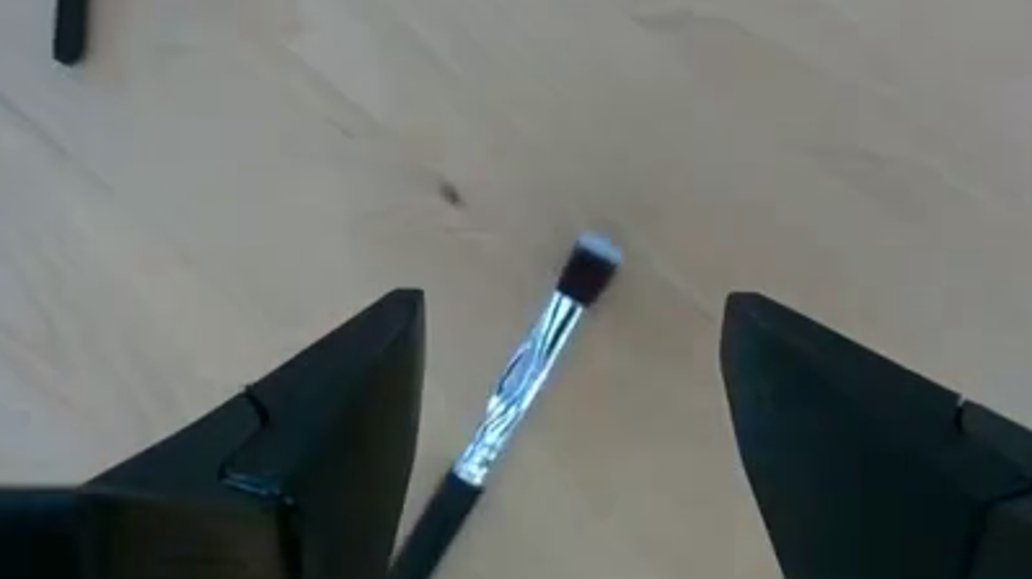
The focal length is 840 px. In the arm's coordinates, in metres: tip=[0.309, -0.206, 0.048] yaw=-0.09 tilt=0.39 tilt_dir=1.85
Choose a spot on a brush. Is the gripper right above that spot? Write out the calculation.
Brush: pixel (526, 373)
Going straight down, the gripper lands at: (589, 284)
Error right in the picture ~ -0.012 m
Error up in the picture ~ -0.018 m
Picture right, in the arm's axes = (cos(yaw), sin(yaw)) = (cos(-0.09), sin(-0.09)) = (0.996, -0.090)
Picture up, in the arm's axes = (-sin(yaw), cos(yaw)) = (0.090, 0.996)
Move = error right * picture right + error up * picture up = -0.012 * (0.996, -0.090) + (-0.018) * (0.090, 0.996) = (-0.014, -0.017) m
Target = tip + move = (0.309, -0.206) + (-0.014, -0.017) = (0.295, -0.223) m
Distance to move = sqrt((-0.014)**2 + (-0.017)**2) = 0.022 m
Lined up (within 0.02 m)? 0.022 >= 0.02, so no
